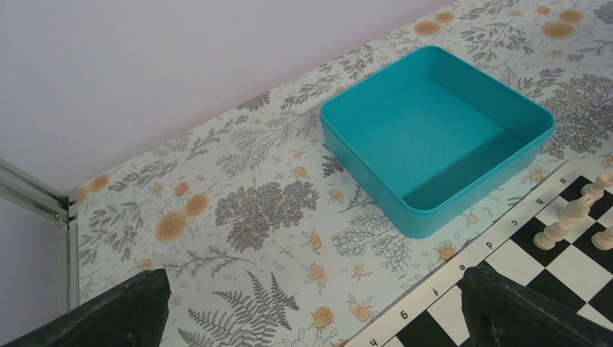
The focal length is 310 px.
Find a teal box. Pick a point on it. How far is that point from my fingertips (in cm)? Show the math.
Where the fingertips would meet: pixel (313, 285), depth ≈ 9.5 cm
Teal box: pixel (435, 133), depth ≈ 39.1 cm
Forward = object depth − fingertip depth = 39.1 − 9.5 = 29.6 cm
Right of the fingertips ≈ 15.8 cm
Down from the fingertips ≈ -8.4 cm
Straight-line distance = √(forward² + right² + down²) = √(29.6² + 15.8² + (-8.4)²) = 34.6 cm
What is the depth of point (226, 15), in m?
0.411
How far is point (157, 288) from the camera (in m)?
0.090
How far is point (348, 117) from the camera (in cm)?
42.0
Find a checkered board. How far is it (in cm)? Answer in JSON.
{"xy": [567, 272], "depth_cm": 28.1}
